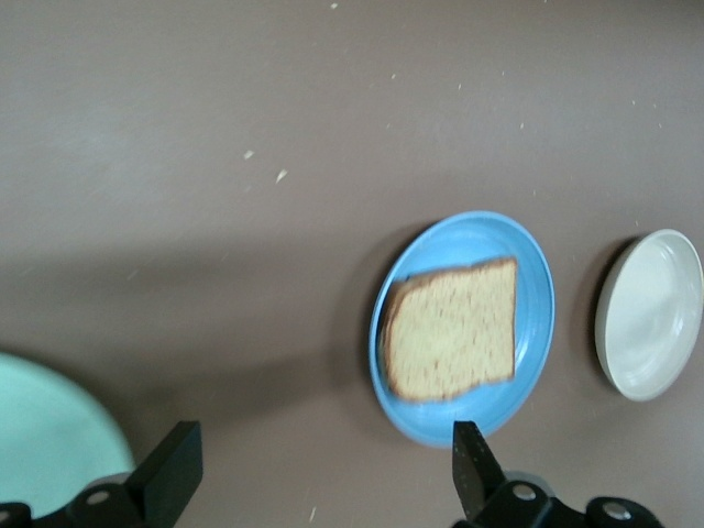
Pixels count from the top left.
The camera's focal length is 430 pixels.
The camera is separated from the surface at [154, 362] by 27.1 cm.
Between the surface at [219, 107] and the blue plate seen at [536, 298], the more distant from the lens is the blue plate seen at [536, 298].
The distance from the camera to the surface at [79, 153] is 24.0 cm.
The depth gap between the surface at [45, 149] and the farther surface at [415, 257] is 11.3 cm.
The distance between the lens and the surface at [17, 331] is 23.5 cm.
